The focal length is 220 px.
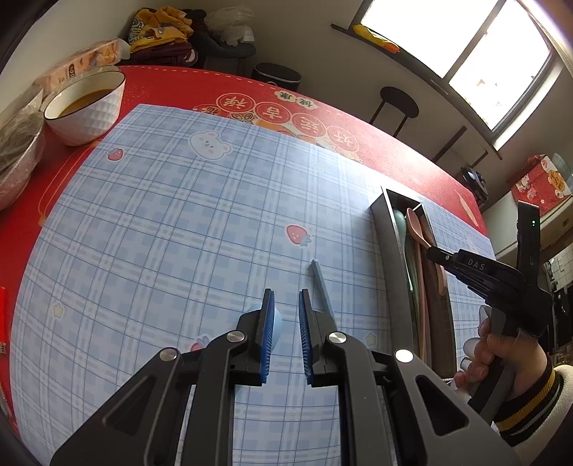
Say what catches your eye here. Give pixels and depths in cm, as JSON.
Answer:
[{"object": "blue plaid mat", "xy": [161, 222], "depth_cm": 20.1}, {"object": "light blue plastic spoon", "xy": [322, 287], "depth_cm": 22.1}, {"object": "long metal utensil tray", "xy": [392, 244], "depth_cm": 25.2}]

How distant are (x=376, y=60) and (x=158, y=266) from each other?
4.131 ft

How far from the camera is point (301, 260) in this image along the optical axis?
0.767ft

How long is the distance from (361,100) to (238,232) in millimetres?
1186

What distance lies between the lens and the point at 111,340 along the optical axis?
133 millimetres

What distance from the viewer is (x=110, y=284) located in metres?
0.155

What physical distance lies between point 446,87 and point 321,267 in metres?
1.525

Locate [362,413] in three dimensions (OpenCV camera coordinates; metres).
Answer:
(0.021, 0.047, 0.043)

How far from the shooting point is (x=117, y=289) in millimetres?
156

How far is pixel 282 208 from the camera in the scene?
258 mm

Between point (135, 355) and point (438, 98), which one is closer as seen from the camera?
point (135, 355)

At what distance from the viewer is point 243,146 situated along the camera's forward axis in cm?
29.0

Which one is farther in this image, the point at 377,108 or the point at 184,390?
the point at 377,108

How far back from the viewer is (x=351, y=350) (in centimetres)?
7.2

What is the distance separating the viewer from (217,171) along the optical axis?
0.835 ft

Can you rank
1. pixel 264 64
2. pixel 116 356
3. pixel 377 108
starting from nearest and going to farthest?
pixel 116 356
pixel 264 64
pixel 377 108

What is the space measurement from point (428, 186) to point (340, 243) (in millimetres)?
356

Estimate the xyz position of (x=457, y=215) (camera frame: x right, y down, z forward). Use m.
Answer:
(0.440, -0.057, 0.435)
